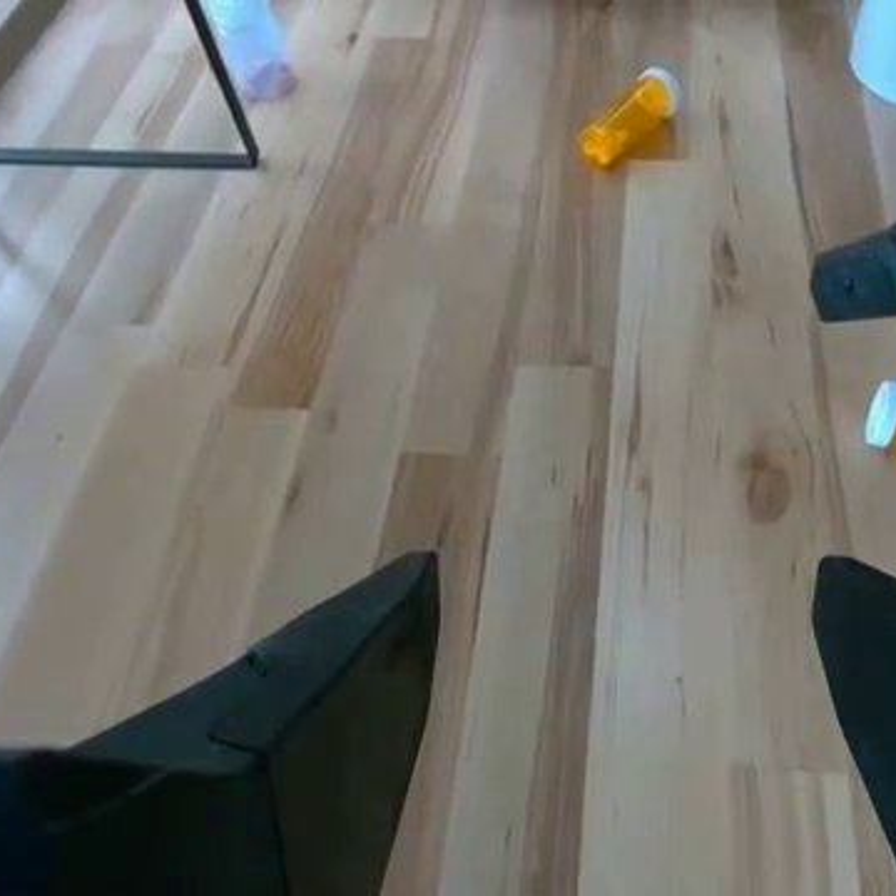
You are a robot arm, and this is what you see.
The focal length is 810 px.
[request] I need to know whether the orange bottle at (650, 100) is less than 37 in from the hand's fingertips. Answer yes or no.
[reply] yes
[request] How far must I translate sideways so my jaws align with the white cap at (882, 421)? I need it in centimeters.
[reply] Maybe 11.9 cm right.
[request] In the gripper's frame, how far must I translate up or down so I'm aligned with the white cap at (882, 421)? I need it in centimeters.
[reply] The gripper should go 4.6 cm down.
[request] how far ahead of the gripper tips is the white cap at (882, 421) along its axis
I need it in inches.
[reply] Around 8.8 in to go.
